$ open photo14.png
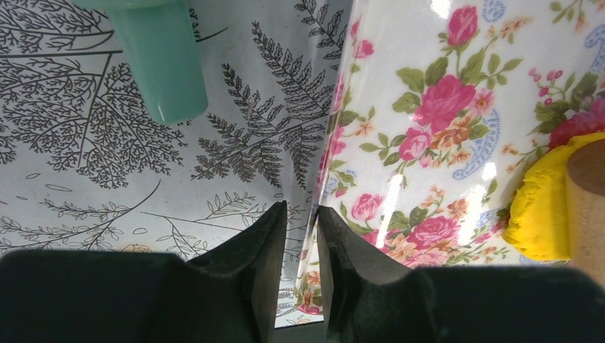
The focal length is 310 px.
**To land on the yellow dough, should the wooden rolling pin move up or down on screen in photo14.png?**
Down.

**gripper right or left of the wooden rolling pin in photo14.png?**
Left.

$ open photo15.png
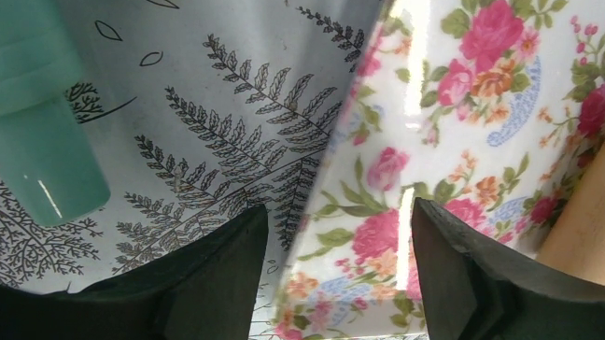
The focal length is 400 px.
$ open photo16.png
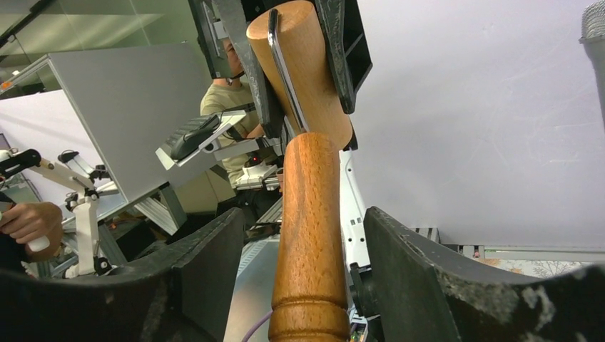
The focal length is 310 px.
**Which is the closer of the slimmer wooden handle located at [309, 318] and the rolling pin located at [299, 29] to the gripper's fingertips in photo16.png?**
The slimmer wooden handle.

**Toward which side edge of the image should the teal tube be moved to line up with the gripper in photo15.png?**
Right.

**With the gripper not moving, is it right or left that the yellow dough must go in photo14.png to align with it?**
Left.

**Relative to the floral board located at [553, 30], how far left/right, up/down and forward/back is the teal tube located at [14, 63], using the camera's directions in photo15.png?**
14.6 centimeters to the left; 3.0 centimeters down; 7.4 centimeters back.

